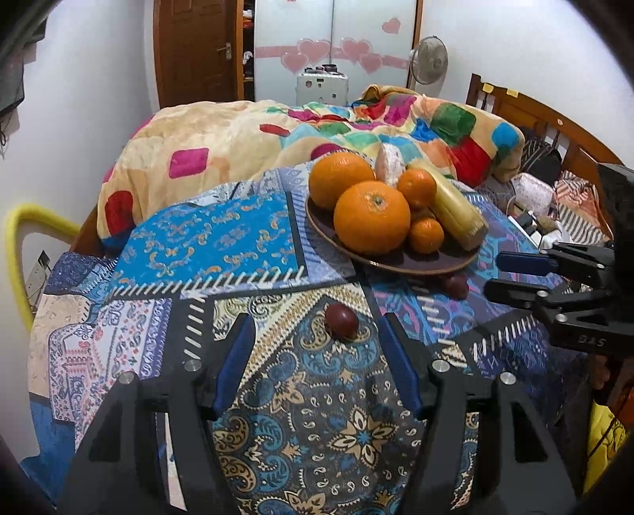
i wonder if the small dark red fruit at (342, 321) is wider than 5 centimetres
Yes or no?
no
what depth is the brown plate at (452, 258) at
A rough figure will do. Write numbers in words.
twenty centimetres
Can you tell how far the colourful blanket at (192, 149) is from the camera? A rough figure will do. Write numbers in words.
forty-six centimetres
